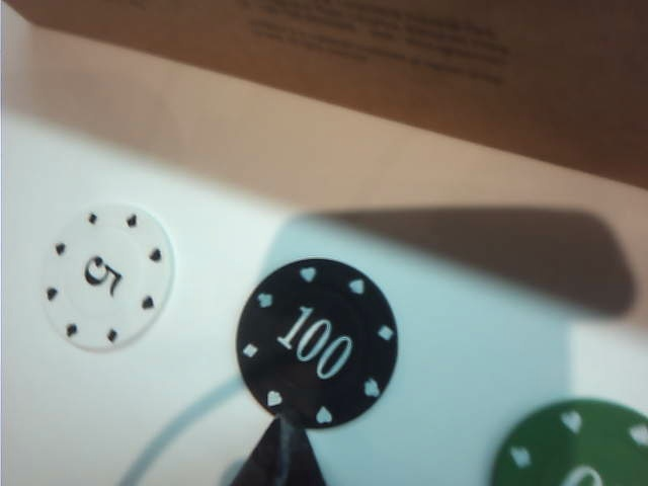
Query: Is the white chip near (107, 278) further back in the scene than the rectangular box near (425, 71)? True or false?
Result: true
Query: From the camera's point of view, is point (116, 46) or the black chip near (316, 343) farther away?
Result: point (116, 46)
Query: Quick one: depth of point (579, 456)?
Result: 9.2 cm
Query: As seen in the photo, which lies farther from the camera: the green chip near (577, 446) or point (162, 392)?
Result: point (162, 392)
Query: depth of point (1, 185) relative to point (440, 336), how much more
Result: 3.6 cm
